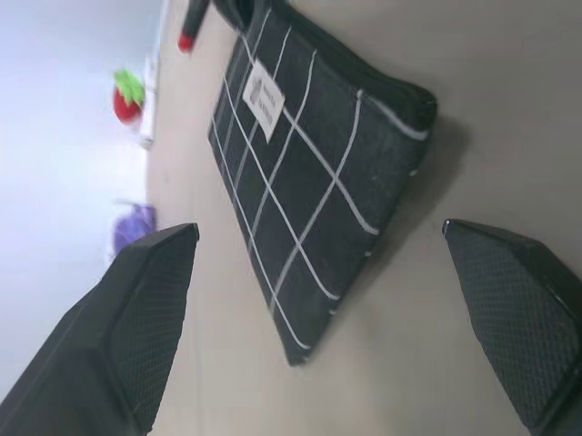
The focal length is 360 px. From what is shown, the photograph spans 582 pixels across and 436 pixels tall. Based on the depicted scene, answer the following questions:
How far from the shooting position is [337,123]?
0.13 m

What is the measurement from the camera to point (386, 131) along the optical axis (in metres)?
0.11

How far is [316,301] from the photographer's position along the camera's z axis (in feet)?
0.50

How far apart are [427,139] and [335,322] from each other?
0.08 metres

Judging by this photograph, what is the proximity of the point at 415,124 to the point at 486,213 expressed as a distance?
31mm

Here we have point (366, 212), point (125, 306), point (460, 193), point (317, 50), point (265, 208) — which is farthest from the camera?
point (265, 208)

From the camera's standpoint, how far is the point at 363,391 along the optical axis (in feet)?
0.41

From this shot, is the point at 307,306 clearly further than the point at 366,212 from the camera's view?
Yes

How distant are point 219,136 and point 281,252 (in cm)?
13.4

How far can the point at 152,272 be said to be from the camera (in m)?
0.07

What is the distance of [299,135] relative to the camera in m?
0.16

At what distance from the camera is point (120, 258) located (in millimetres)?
71

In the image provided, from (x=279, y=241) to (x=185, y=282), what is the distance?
0.302ft

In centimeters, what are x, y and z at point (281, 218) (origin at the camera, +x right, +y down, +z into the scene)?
(-0.4, -0.1, 17.6)

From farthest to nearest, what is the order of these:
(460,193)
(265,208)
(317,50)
(265,208), (317,50), (460,193)

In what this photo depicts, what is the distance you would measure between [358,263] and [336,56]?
82mm

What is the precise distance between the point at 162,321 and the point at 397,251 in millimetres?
75

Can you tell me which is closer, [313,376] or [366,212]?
[366,212]

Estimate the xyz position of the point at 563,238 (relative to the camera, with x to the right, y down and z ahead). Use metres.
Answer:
(0.056, 0.004, 0.072)

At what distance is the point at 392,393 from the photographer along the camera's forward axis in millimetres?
113

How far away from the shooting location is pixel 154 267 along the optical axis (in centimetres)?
7.0

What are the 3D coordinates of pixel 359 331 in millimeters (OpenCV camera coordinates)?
(26, 41, 131)
